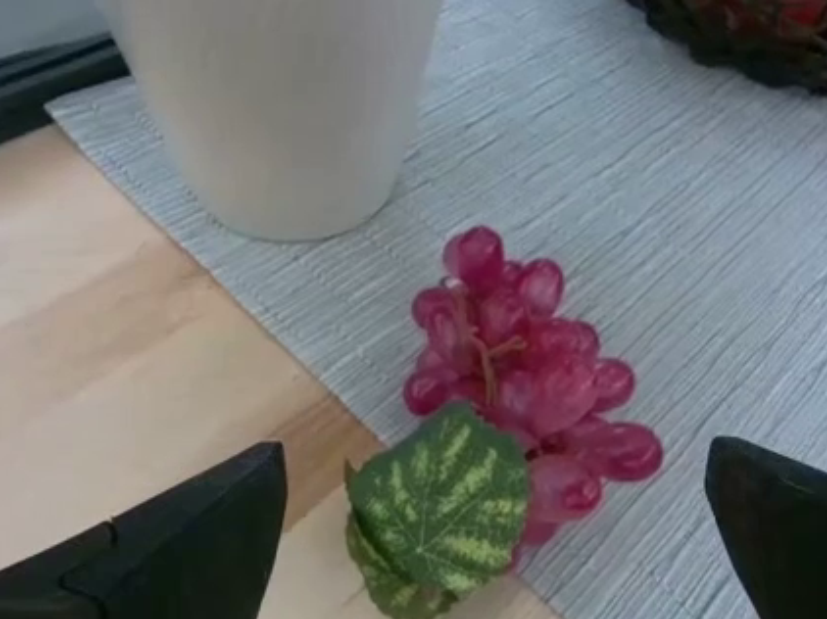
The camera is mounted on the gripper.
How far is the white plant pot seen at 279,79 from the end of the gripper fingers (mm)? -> 147 mm
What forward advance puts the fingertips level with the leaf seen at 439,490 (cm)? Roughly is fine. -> 4 cm
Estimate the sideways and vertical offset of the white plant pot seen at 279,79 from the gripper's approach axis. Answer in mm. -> 60 mm left and 70 mm up
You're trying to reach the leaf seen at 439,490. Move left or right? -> Left
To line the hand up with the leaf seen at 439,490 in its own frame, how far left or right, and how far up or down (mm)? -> 10 mm left and 31 mm down
